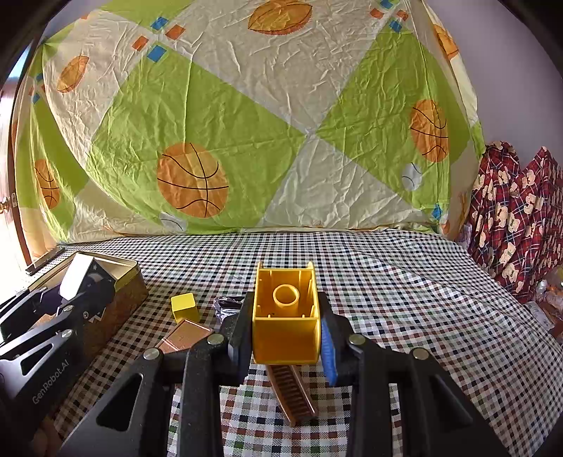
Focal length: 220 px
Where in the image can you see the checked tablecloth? 387,298
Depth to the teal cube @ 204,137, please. not in view
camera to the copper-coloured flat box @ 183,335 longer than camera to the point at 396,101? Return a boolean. false
